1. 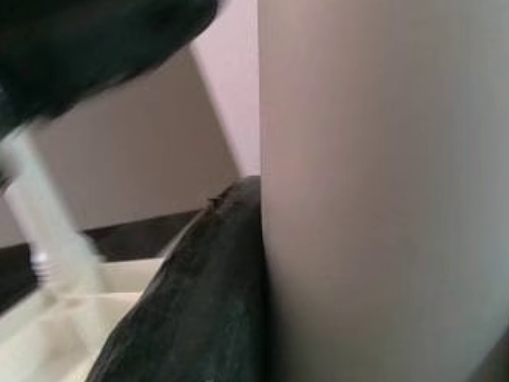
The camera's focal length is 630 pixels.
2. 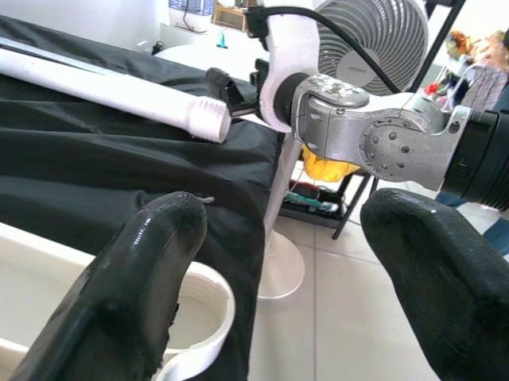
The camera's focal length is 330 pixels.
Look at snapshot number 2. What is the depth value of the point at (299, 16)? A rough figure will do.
approximately 24 cm
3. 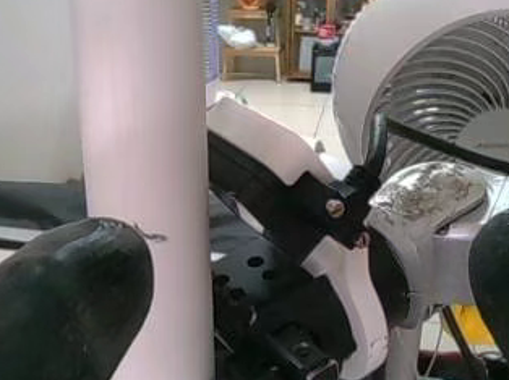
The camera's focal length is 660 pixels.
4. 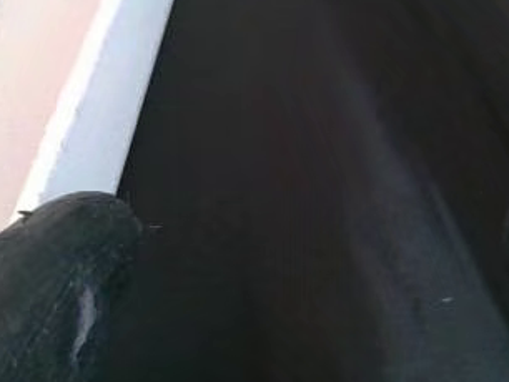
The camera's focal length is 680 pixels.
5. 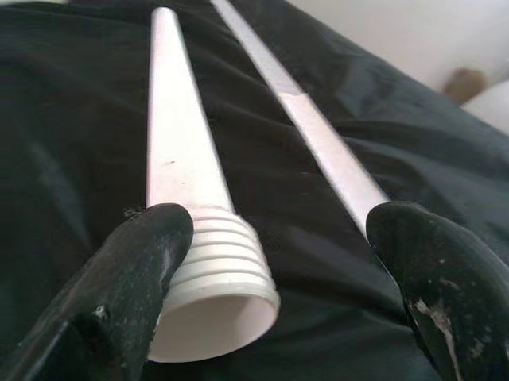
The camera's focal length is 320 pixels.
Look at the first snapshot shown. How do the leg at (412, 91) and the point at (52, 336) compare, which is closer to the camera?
the leg at (412, 91)
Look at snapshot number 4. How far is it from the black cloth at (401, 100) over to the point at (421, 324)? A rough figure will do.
approximately 6 cm
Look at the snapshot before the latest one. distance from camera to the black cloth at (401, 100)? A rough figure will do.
approximately 17 cm
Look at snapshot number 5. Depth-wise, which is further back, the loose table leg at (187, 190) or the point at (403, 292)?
the loose table leg at (187, 190)
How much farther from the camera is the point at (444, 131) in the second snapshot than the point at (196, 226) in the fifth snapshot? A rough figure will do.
9 cm
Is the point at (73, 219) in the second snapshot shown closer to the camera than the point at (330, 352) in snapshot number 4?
no
